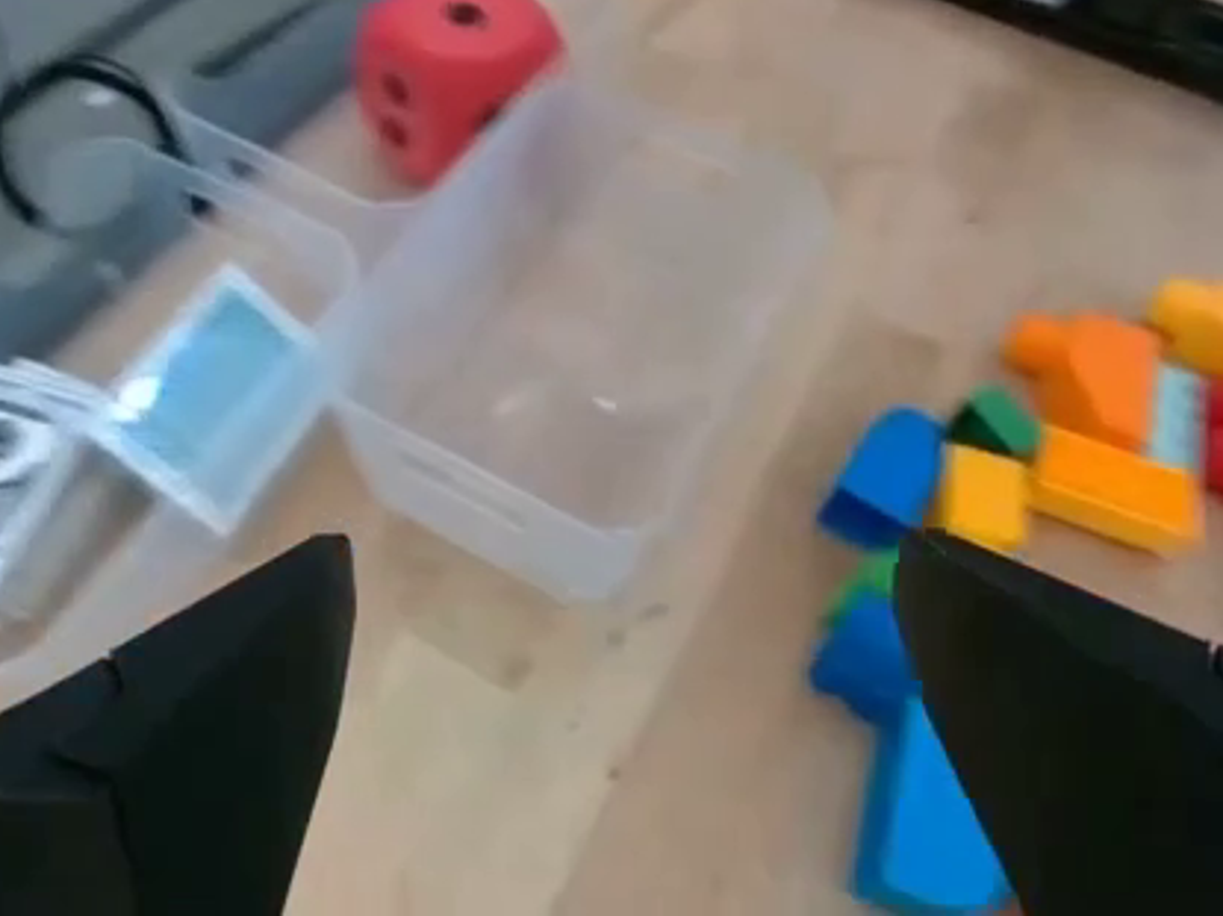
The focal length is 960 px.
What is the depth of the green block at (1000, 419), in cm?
38.9
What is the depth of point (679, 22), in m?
0.587
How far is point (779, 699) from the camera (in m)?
0.356
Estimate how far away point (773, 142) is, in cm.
53.2
